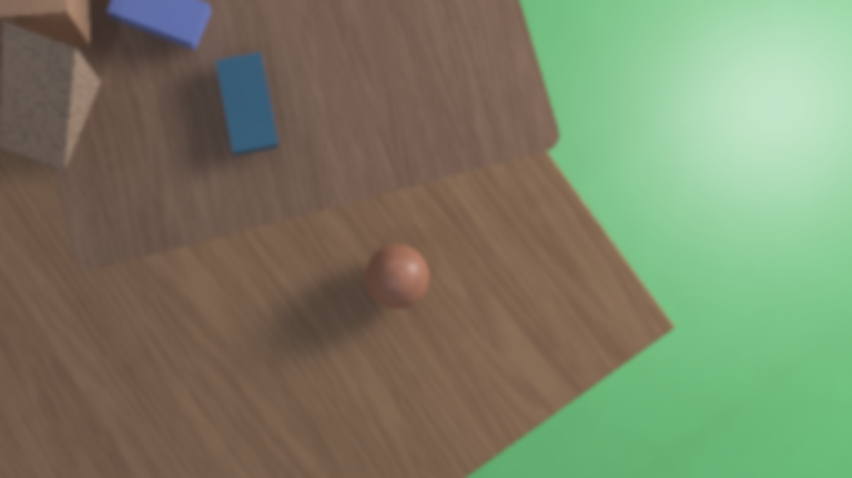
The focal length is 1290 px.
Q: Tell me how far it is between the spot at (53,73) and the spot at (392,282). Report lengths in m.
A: 0.257
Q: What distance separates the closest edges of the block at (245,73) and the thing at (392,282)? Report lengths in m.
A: 0.099
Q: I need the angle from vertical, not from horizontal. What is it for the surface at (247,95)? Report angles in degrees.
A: 90
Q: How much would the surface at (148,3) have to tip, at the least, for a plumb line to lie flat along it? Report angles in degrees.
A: 90
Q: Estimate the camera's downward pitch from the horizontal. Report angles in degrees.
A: 83
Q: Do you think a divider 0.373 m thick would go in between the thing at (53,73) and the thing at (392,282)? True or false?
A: False.
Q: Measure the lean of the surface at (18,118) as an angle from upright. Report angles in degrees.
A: 34
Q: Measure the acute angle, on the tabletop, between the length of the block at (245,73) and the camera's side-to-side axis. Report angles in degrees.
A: 78
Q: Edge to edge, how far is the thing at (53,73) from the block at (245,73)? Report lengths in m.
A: 0.082
